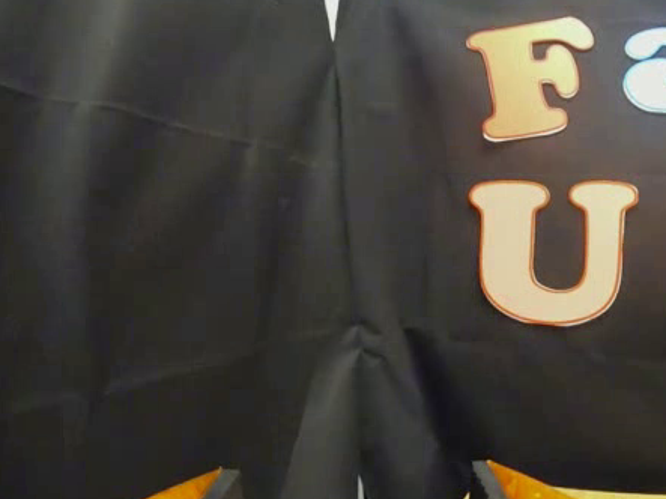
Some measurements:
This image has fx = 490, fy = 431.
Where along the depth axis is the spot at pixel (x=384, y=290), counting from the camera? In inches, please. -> 38.0 inches.
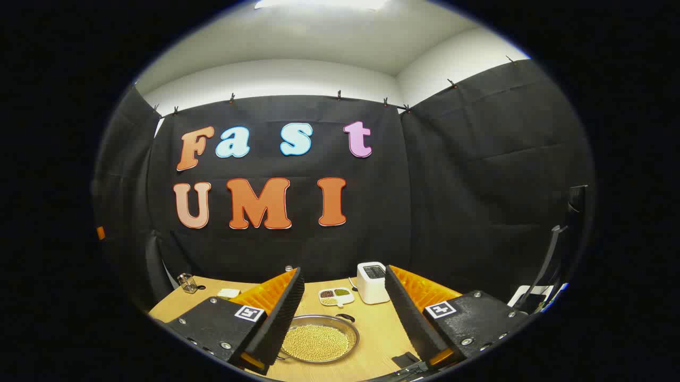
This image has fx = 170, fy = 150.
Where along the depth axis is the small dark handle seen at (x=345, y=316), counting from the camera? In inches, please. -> 19.2 inches.
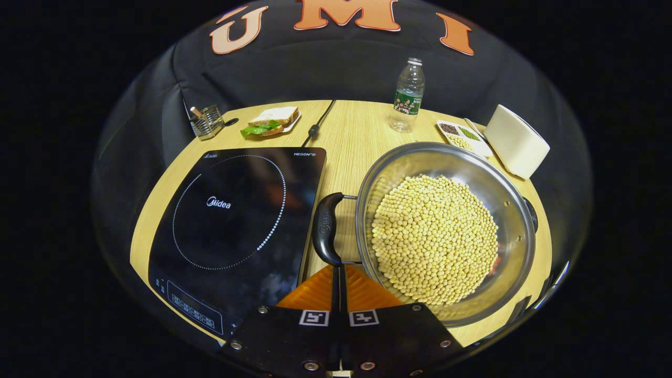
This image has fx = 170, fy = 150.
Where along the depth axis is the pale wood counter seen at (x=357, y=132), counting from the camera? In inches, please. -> 14.5 inches.
